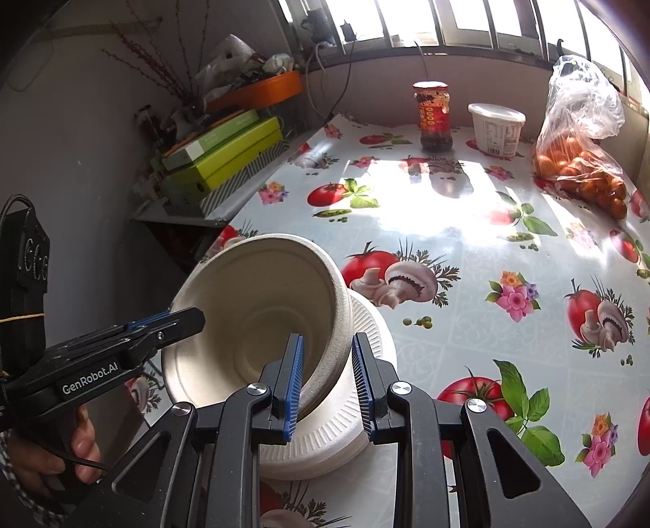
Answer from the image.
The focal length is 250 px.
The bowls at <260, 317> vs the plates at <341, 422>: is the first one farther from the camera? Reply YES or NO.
YES.
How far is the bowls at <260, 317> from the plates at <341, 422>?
Straight line: 97 mm.
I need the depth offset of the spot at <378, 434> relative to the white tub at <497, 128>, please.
Depth difference is -239 mm.
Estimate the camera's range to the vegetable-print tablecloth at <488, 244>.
About 230 mm.
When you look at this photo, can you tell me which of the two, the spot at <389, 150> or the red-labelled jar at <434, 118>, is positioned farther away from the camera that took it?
The more distant is the spot at <389, 150>.
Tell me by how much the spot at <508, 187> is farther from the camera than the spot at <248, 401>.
212 mm farther.
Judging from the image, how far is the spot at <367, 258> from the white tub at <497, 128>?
The distance is about 355 mm.
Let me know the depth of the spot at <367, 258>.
That's 267 mm.
